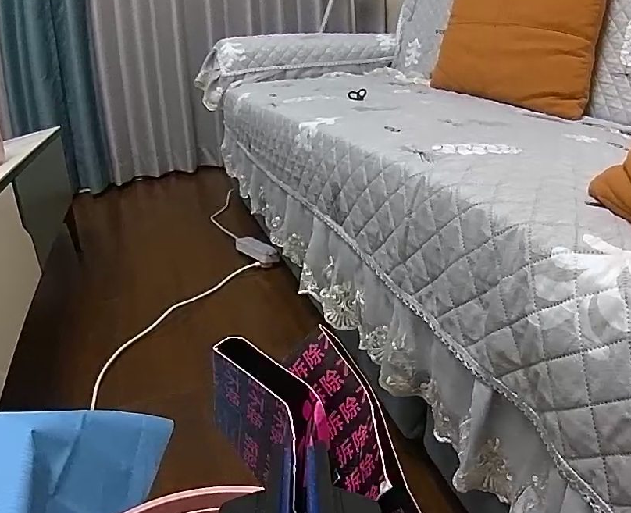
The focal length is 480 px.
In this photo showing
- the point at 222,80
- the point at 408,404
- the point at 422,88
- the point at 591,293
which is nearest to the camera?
the point at 591,293

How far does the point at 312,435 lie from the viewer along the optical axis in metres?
0.13

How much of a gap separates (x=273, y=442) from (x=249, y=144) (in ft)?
3.68

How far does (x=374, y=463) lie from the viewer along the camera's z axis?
0.12m

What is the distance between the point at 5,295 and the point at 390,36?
62.95 inches

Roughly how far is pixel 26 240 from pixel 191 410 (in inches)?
18.12

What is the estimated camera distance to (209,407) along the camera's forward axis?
0.76 m

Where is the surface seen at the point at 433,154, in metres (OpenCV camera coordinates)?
(0.132, -0.118, 0.522)

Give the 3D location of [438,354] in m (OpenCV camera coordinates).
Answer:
(0.126, 0.096, 0.471)

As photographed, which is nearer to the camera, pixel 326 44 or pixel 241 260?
pixel 241 260

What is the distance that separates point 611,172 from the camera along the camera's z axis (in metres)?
0.38

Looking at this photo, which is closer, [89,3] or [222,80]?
[222,80]

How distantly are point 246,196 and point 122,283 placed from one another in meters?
0.41

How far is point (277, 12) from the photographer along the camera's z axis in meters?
2.00

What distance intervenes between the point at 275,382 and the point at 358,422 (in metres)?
0.03

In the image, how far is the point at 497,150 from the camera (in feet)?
1.84

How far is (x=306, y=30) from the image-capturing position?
2.06m

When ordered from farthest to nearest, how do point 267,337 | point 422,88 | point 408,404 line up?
1. point 422,88
2. point 267,337
3. point 408,404

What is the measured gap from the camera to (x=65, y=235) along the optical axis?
1.51m

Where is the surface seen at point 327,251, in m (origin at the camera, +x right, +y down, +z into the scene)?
(0.019, -0.007, 0.741)

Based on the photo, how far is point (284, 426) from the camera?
132 millimetres

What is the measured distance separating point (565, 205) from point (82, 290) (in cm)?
114.7

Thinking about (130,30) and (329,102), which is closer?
(329,102)
